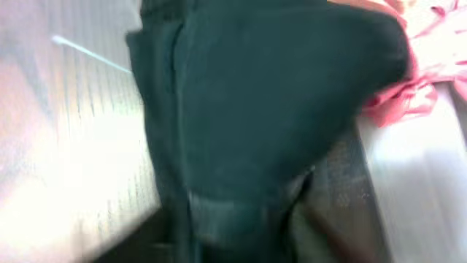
Rotate the picture 90 degrees anticlockwise: which edge, top or bottom, is the cloth at (430, 73) now closer to?
top
Want the cloth at (430, 73) closer to the image centre? Push it from which side, left or right?
right
